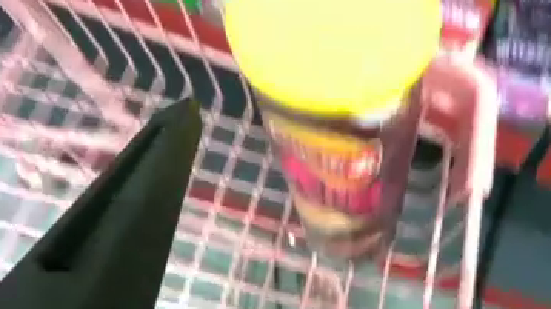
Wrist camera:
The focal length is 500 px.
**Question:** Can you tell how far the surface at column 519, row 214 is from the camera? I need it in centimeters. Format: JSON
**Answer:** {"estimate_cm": 85.2}

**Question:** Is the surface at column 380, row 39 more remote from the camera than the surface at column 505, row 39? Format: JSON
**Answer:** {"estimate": false}

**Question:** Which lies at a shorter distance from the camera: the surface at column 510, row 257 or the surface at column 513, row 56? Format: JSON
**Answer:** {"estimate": "surface at column 513, row 56"}

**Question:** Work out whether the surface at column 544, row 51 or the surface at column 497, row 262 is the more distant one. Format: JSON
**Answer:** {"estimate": "surface at column 497, row 262"}

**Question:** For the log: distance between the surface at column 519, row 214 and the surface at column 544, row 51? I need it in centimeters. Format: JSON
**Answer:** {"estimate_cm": 45.1}

